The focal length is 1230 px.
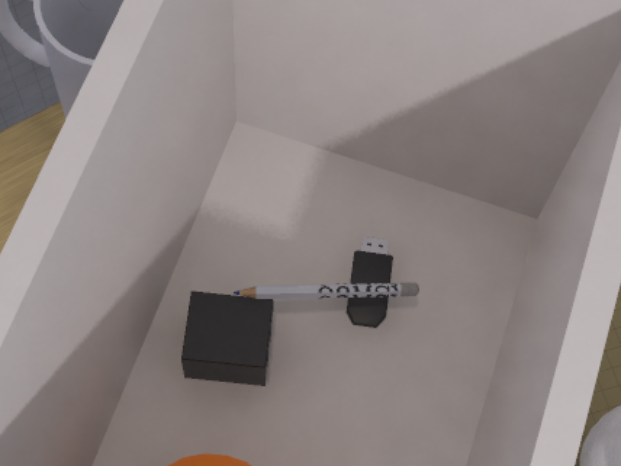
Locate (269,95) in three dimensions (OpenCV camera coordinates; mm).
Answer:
(-22, -72, 640)

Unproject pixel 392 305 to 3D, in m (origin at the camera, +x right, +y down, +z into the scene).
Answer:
(0.043, 0.038, 0.641)

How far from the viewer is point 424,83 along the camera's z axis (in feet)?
1.896

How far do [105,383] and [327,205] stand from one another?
0.529ft

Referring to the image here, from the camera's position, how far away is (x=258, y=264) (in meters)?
0.647

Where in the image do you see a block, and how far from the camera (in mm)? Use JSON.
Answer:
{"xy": [227, 338], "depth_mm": 597}

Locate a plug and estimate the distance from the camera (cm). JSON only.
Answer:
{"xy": [370, 272], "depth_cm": 64.0}

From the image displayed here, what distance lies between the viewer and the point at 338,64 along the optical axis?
589mm

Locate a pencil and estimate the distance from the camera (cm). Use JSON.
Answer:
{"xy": [330, 291], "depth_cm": 60.7}

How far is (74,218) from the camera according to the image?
434 millimetres

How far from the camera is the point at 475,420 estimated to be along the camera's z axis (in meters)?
0.619

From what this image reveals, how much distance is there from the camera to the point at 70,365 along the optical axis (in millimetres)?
497

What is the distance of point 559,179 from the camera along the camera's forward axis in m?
0.612

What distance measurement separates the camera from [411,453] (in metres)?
0.612
